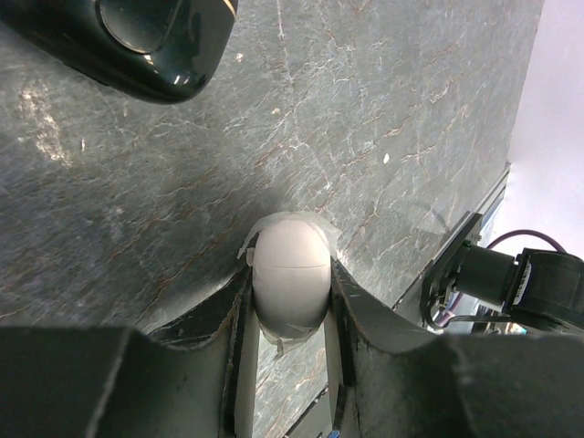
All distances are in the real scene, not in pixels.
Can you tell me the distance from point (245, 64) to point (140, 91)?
51 millimetres

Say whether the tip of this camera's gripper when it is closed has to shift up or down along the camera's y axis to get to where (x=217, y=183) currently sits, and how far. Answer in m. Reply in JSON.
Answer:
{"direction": "up", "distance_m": 0.032}

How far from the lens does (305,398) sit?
23.2cm

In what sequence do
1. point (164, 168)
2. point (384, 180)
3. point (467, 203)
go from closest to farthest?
point (164, 168) < point (384, 180) < point (467, 203)

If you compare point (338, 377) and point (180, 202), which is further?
point (180, 202)

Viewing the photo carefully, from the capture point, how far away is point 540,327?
36.8cm

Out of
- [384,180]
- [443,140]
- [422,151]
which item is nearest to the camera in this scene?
[384,180]

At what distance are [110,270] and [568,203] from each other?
73.2 centimetres

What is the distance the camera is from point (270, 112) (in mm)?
139

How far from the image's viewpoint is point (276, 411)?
0.206 m

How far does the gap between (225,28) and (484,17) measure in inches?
12.46

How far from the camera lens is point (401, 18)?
0.199 meters

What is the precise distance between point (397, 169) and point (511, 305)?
253 mm

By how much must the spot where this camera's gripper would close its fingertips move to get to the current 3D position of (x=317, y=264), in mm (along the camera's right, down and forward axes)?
(8, -4, -27)

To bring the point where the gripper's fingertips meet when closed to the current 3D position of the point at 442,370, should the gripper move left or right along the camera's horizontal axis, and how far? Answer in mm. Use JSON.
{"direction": "right", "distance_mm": 18}

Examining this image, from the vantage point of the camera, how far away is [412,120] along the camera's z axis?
0.249 m

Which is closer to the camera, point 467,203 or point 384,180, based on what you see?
point 384,180

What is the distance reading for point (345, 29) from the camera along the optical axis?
0.161 meters

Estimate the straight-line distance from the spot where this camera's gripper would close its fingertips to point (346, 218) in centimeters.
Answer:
7.0

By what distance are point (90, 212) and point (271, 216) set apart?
0.074m

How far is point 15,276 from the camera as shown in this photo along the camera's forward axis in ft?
0.281

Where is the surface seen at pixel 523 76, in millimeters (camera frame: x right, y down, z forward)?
(336, -215, 526)

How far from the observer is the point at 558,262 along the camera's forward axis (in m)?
0.368

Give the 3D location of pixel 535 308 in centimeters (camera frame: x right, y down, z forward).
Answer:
(24.4, 9.1, 36.4)

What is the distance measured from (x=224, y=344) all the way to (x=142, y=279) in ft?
0.181

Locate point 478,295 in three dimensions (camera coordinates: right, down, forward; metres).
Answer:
(0.216, 0.089, 0.424)

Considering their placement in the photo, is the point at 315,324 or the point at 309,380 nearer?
the point at 315,324
